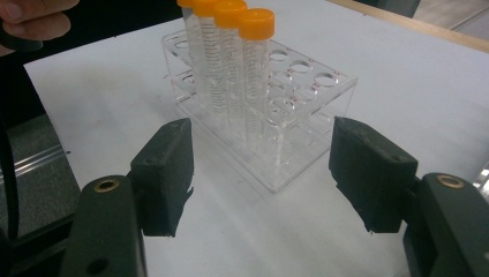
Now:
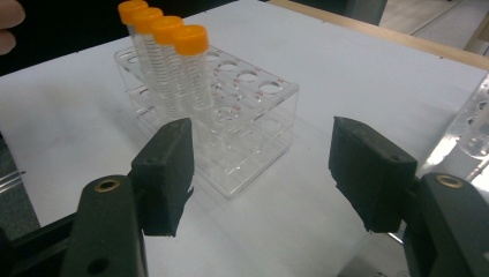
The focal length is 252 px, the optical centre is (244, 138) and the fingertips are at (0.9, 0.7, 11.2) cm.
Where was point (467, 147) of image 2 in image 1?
out of view
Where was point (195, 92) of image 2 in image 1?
[249, 81]
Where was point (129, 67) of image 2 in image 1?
[177, 52]
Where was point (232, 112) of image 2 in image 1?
[287, 103]
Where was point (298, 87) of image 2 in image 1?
[356, 80]
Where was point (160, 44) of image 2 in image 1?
[221, 28]
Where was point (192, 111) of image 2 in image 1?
[244, 100]
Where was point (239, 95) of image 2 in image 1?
[293, 86]
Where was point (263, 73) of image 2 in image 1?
[317, 64]
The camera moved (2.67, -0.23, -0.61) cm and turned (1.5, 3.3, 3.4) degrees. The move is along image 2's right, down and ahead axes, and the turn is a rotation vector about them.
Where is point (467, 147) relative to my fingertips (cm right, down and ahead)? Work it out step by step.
Same point in image 1: out of view, so can't triangulate
Depth by eye ≈ 14.4 cm
Right of the camera ≈ 12.9 cm
Down from the camera ≈ 0.5 cm
From the fingertips = (right, down, depth) - fingertips = (12.9, 0.5, 14.4) - (0.9, 0.7, 11.2) = (12.0, -0.2, 3.2) cm
Would closing now pinch that exact spot? no
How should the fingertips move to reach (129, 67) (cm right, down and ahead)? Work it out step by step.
Same point in image 1: (177, 52)
Lens distortion: small
Without the rotation = (177, 52) rotated by (-1.5, -3.3, -3.4) degrees = (157, 62)
Shift in x = 157 - 129 = 28 px
Pixels from centre = 157 - 244 = -87 px
Depth = (focal length · move right - pixels from centre · move ahead) / shift = (252 · 2.67 - (-87) · (-0.61)) / 28 = (672.84 - 53.07) / 28 = 619.77 / 28 = 22.1 cm
Right of the camera = (x - centre x) · depth / focal length = (129 - 244) · 22.1 / 252 = -10.1 cm
Down from the camera = (y - centre y) · depth / focal length = (67 - 138) · 22.1 / 252 = -6.2 cm
From the fingertips = (right, down, depth) - fingertips = (-10.1, -6.2, 22.1) - (0.9, 0.7, 11.2) = (-11.0, -6.9, 10.9) cm
Would closing now pinch that exact spot? no
